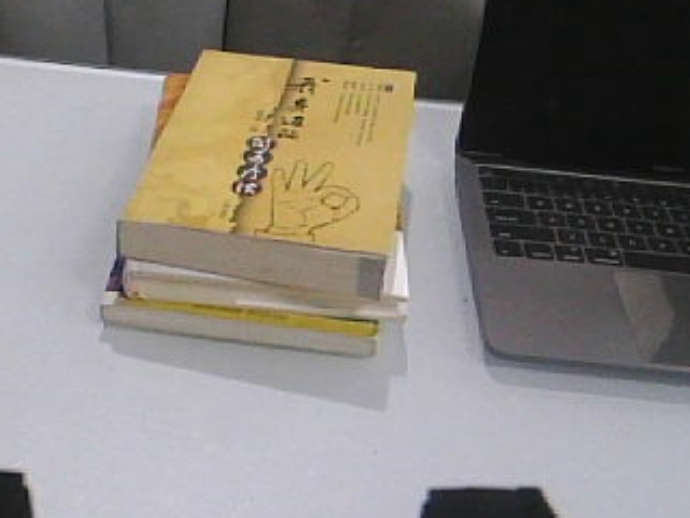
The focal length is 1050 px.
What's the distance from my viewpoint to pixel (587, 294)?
around 64.7 cm

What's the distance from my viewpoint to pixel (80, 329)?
around 57.3 cm

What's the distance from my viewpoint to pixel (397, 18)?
around 103.3 cm

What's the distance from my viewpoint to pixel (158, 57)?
around 107.5 cm

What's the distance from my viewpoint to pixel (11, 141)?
around 71.6 cm

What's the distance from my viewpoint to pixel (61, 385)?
around 53.6 cm

